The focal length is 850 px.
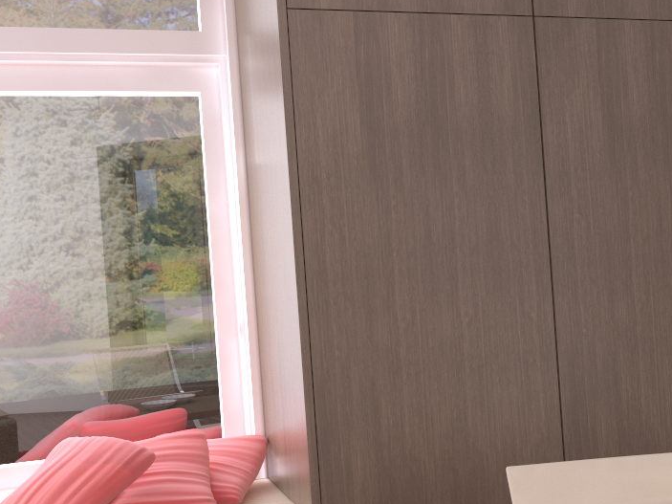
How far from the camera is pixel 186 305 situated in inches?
107

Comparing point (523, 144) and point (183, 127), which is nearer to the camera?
point (523, 144)

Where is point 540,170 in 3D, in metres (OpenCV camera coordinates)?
(0.55, -0.22, 2.28)

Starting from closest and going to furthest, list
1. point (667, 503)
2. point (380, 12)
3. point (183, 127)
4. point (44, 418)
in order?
point (667, 503) → point (380, 12) → point (44, 418) → point (183, 127)

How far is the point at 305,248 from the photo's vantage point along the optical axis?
2.10 meters

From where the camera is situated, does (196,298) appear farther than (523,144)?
Yes

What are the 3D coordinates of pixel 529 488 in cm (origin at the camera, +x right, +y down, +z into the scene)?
(34, 41, 145)

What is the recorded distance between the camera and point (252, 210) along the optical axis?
103 inches

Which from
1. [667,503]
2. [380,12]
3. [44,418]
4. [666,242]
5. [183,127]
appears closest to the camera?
[667,503]

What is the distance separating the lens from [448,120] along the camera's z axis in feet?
7.28

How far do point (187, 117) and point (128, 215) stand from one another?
14.6 inches

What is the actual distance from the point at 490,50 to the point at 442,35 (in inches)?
5.6

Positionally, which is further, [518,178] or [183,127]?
[183,127]

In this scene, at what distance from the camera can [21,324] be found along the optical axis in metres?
2.59

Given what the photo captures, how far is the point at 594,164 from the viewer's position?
91.6 inches

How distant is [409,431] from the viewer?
2135mm

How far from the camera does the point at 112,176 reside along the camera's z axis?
8.82 ft

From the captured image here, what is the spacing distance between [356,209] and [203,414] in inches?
38.4

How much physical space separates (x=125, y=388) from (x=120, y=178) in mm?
660

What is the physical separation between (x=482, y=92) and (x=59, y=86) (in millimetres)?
1296

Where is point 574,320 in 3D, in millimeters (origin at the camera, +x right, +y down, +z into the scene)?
(649, 187, 2279)

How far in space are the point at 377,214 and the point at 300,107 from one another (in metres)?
0.33

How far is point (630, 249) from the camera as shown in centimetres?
234
